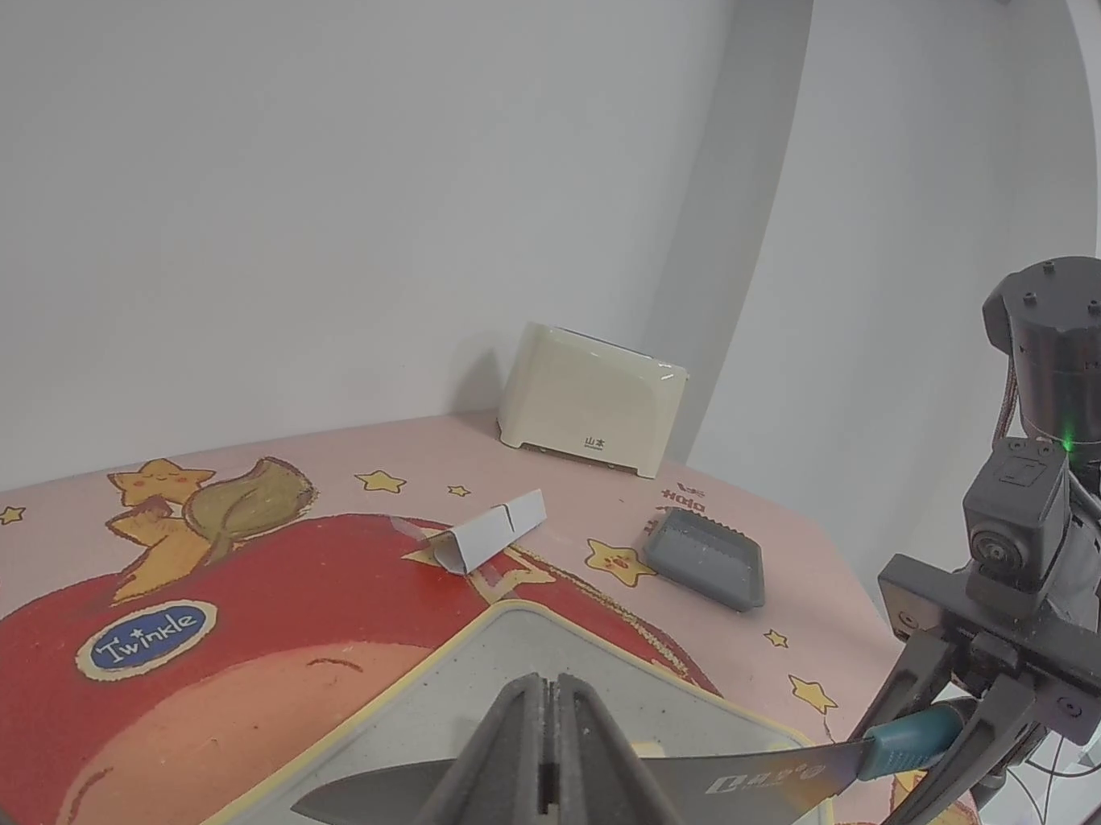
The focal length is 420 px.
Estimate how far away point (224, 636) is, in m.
0.15
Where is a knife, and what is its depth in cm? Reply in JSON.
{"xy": [729, 788], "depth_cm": 8.6}
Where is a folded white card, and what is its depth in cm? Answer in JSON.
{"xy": [488, 534], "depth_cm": 27.1}
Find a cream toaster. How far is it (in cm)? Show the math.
Pixel: (590, 401)
Opposite edges: (508, 379), (671, 430)
Size in pixels = √((671 - 508)² + (430 - 379)²) = 171 px
Actual size ≈ 22.9 cm
Distance = focal length · actual size / size in pixels = 420 · 22.9 / 171 = 56.2 cm
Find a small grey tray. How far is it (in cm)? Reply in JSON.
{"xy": [704, 558], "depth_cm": 35.8}
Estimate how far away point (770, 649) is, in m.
0.26
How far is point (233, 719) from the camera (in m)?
0.12
